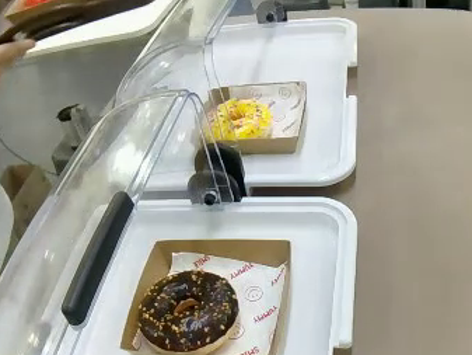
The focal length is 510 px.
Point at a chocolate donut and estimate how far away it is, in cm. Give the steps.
Pixel: (189, 309)
Edge pixels: (139, 312), (237, 312)
Apparent span = 237 − 139 = 98 px
Actual span ≈ 9.0 cm
Distance from the camera = focal length × actual span / apparent span = 510 × 9.0 / 98 = 46.8 cm
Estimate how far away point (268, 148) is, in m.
0.622
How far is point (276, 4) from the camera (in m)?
0.844
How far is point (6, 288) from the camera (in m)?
0.323
